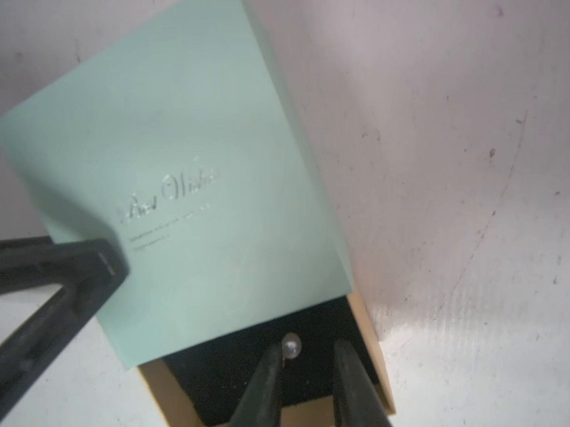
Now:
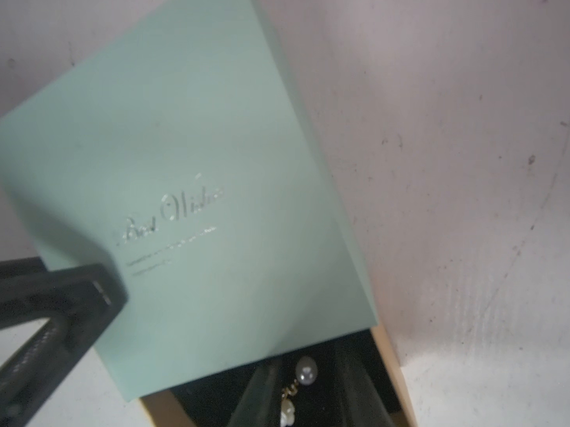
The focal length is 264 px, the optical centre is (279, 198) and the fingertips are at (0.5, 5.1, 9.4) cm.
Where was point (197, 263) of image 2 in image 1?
[194, 239]
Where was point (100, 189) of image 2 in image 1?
[105, 172]
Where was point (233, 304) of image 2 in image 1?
[226, 275]
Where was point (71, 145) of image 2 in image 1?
[79, 132]
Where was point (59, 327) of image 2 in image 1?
[69, 294]
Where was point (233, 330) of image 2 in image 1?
[226, 299]
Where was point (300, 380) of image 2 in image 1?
[286, 354]
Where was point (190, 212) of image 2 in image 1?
[188, 192]
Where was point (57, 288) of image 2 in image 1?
[67, 257]
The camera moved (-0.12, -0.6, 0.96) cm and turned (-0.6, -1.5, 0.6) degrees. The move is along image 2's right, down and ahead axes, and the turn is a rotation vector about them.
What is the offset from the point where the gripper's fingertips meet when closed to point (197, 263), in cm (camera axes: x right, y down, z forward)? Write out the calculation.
In image 1: (194, 239)
Lens distortion: small
Without the rotation = (194, 239) rotated by (0.6, 1.5, -0.6) degrees = (202, 237)
Parallax in y = 237 - 263 = -26 px
Pixels from centre = 237 - 198 = 39 px
Depth = (focal length × move down - pixels from centre × move ahead) / parallax = (264 × (-0.6) - 39 × 0.96) / (-26) = (-158.4 - 37.44) / (-26) = -195.84 / (-26) = 7.5 cm
Right of the camera = (x - centre x) × depth / focal length = (197 - 279) × 7.5 / 264 = -2.3 cm
Down from the camera = (y - centre y) × depth / focal length = (263 - 198) × 7.5 / 264 = 1.8 cm
Offset = (right, down, depth) - fingertips = (-2.3, 1.8, 7.5) - (0.5, 5.1, 9.4) = (-2.8, -3.3, -1.9) cm
Between the fingers? no
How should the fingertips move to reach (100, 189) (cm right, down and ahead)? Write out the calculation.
In image 1: (105, 172)
Lens distortion: small
Without the rotation = (105, 172) rotated by (0.6, 1.5, -0.6) degrees = (114, 171)
Parallax in y = 171 - 189 = -18 px
Pixels from centre = 171 - 198 = -27 px
Depth = (focal length × move down - pixels from centre × move ahead) / parallax = (264 × (-0.6) - (-27) × 0.96) / (-18) = (-158.4 - (-25.92)) / (-18) = -132.48 / (-18) = 7.4 cm
Right of the camera = (x - centre x) × depth / focal length = (100 - 279) × 7.4 / 264 = -5.0 cm
Down from the camera = (y - centre y) × depth / focal length = (189 - 198) × 7.4 / 264 = -0.3 cm
Offset = (right, down, depth) - fingertips = (-5.0, -0.3, 7.4) - (0.5, 5.1, 9.4) = (-5.5, -5.4, -2.0) cm
Between the fingers? no
